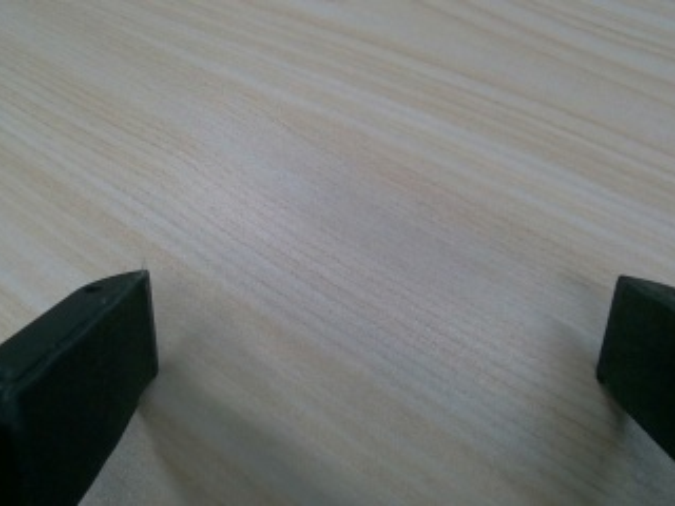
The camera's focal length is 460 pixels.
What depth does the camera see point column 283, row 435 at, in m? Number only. 0.092
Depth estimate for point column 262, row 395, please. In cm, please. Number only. 9.5
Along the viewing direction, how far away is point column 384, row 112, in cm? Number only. 13.1
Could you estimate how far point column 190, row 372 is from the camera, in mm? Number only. 97
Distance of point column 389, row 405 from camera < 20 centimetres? yep
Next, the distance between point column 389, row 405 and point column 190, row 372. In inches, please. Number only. 1.7
